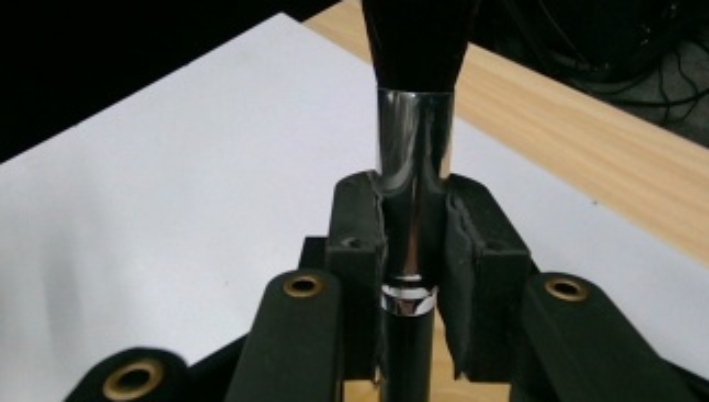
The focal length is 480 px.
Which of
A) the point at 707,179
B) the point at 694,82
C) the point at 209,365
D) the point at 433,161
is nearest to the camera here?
the point at 209,365

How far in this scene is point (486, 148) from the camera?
1.076ft

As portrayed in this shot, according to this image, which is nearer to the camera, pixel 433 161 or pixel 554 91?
pixel 433 161

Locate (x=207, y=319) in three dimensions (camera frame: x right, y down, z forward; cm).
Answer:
(-8.9, 7.1, 29.2)

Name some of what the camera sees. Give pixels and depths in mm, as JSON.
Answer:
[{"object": "makeup brush", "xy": [413, 148], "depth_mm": 85}]

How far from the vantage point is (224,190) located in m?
0.365

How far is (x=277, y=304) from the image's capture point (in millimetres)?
66

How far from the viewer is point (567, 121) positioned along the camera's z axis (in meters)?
0.358

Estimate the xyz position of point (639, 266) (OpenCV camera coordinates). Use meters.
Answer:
(0.150, 0.034, 0.249)

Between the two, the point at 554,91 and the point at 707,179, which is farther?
the point at 554,91

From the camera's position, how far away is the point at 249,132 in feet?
1.324

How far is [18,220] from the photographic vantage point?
0.397m

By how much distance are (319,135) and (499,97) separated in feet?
0.502

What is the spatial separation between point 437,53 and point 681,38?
164.3 cm

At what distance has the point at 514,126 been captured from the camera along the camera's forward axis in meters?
0.367

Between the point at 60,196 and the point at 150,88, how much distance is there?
14.6 cm

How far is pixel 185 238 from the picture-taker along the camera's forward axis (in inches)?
13.45

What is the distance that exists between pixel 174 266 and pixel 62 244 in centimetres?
11.0
